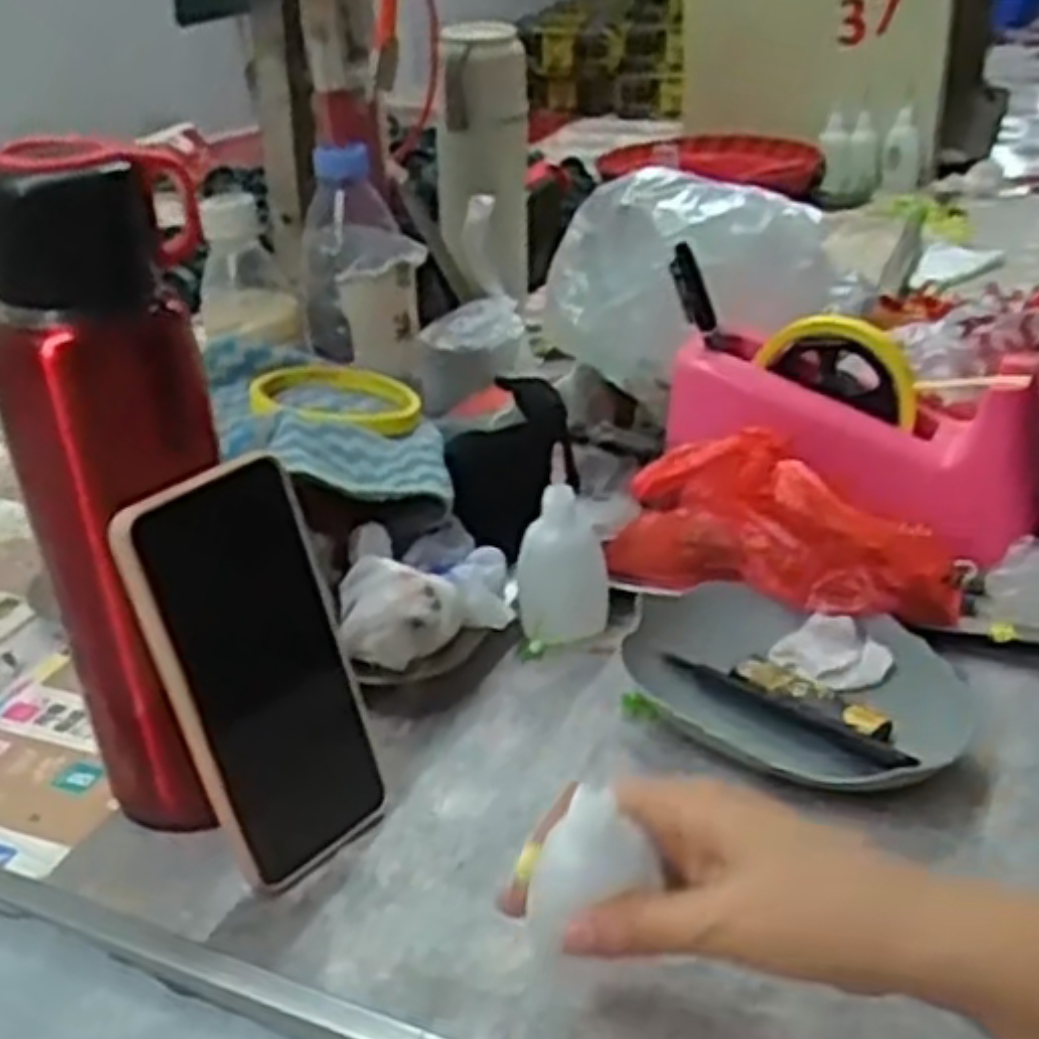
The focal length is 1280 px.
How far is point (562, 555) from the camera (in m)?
0.629
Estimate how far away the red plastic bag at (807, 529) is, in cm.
62.6
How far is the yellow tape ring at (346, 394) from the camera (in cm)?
71.7
